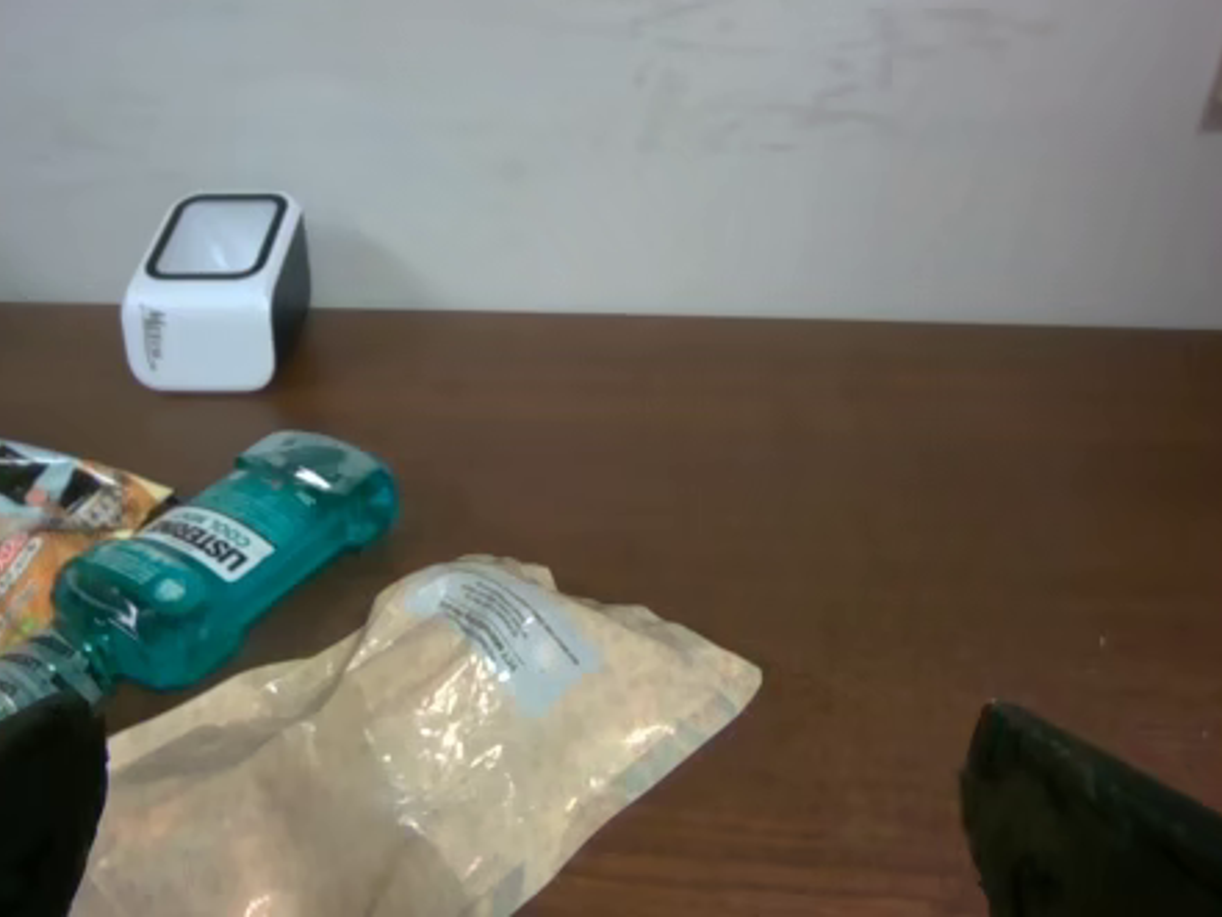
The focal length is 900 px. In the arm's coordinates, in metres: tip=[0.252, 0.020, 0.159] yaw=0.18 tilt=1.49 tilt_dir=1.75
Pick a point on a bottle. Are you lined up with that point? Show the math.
Bottle: at (164, 594)
Where the gripper would land if lowered straight down: below the image
Gap right in the image ~ -0.136 m
Gap up in the image ~ 0.185 m
Image right, in the arm's axes = (cos(yaw), sin(yaw)) = (cos(0.18), sin(0.18)) = (0.984, 0.179)
Image up, in the arm's axes = (-sin(yaw), cos(yaw)) = (-0.179, 0.984)
Move = gap right * image right + gap up * image up = -0.136 * (0.984, 0.179) + 0.185 * (-0.179, 0.984) = (-0.167, 0.158) m
Target = tip + move = (0.252, 0.020) + (-0.167, 0.158) = (0.085, 0.178) m
Distance to move = sqrt((-0.167)**2 + 0.158**2) = 0.230 m
Lined up (within 0.02 m)? 0.230 >= 0.02, so no
